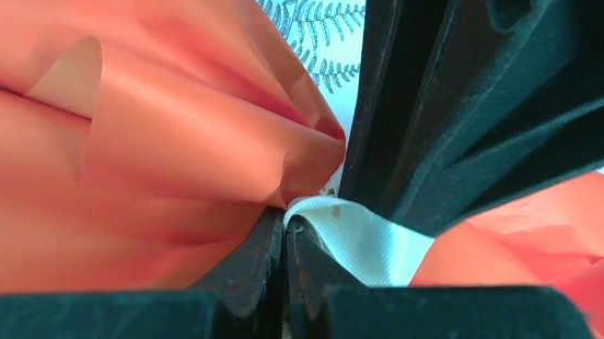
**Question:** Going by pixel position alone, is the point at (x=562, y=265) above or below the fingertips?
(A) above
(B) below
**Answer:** (B)

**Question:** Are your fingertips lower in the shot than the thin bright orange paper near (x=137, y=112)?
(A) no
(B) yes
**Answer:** (B)

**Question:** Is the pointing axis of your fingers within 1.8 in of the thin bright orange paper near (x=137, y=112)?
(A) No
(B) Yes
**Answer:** (A)

